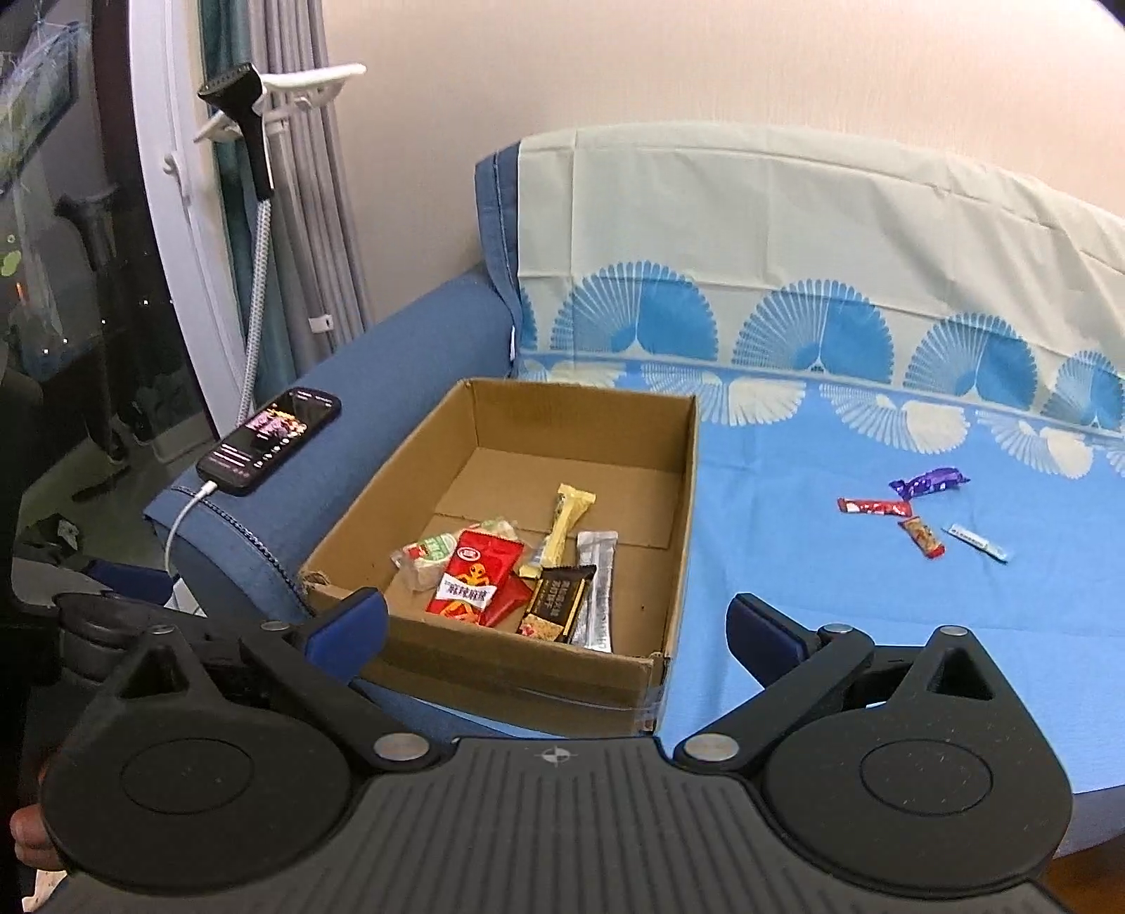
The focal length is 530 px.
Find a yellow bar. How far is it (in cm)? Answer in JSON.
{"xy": [566, 517], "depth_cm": 52.2}
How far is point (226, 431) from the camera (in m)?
1.123
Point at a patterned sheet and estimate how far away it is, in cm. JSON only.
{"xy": [844, 598], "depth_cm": 46.9}
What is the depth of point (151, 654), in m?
0.069
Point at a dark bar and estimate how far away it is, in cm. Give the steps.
Position in the image: (558, 600)
Opposite edges: (535, 591), (580, 609)
Apparent size = sqrt((580 - 535)^2 + (609 - 591)^2) = 48 px
Physical size ≈ 4.3 cm
Depth = focal length * physical size / apparent size = 530 * 4.3 / 48 = 47.5 cm
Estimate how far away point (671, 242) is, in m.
0.754
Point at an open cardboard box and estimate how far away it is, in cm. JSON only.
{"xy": [512, 667], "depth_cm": 34.2}
